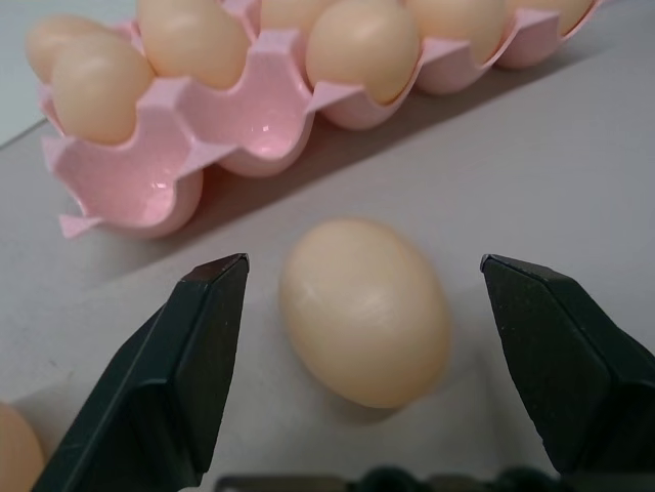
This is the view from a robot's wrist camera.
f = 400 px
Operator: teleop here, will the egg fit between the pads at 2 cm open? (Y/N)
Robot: N
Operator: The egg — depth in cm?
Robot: From the viewpoint of this photo, the egg is 8.4 cm away.
